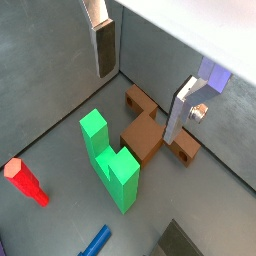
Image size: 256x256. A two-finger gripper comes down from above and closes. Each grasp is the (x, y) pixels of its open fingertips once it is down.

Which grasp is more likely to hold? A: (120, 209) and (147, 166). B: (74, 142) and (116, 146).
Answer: B

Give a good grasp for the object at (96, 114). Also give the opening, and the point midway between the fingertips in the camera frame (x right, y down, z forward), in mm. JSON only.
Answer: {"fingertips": [[81, 165], [123, 135]], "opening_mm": 76, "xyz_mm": [-34, 24, 247]}

